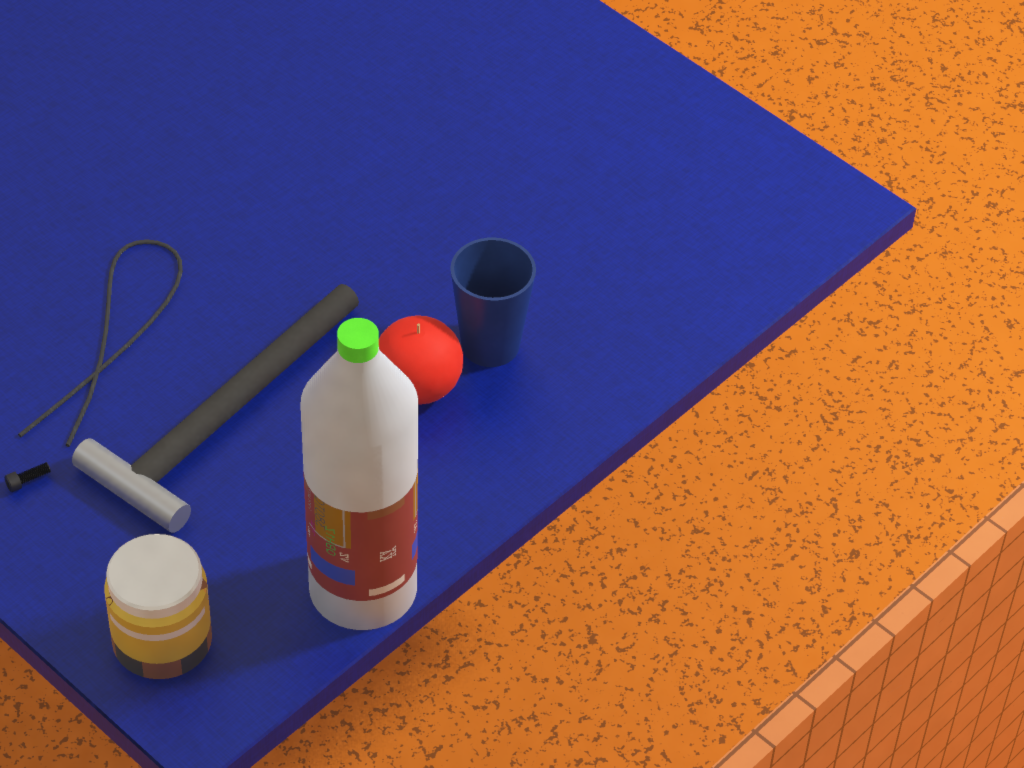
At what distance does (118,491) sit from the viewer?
87.74 inches

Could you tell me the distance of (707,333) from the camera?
2382mm

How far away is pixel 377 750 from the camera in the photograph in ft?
9.359

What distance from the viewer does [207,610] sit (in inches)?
83.02

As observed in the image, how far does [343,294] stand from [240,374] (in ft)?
0.414

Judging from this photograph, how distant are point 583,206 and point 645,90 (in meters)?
0.168

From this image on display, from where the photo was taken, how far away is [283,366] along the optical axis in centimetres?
232.3

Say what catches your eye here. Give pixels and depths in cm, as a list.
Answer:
- jar (158, 606): 205.6 cm
- bolt (25, 476): 224.2 cm

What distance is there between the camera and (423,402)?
2295 millimetres

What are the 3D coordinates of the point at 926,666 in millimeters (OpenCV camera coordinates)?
(307, 209, 1995)

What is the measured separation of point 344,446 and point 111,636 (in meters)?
0.280

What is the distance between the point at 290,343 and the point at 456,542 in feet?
0.799

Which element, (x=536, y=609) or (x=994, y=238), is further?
(x=994, y=238)

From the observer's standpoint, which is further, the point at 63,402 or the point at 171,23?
the point at 171,23

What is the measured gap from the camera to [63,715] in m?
2.869

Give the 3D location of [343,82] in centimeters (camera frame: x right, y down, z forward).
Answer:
(-16.1, -28.8, 257.6)

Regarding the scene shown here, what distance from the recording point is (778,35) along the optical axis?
3596 mm

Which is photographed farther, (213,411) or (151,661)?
(213,411)
